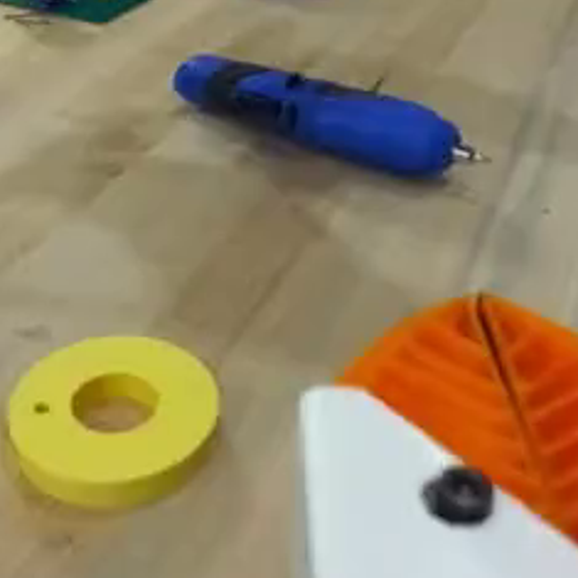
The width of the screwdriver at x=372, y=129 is 44 mm.
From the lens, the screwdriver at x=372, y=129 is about 555 mm away.
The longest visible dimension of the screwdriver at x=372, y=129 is 218 mm.
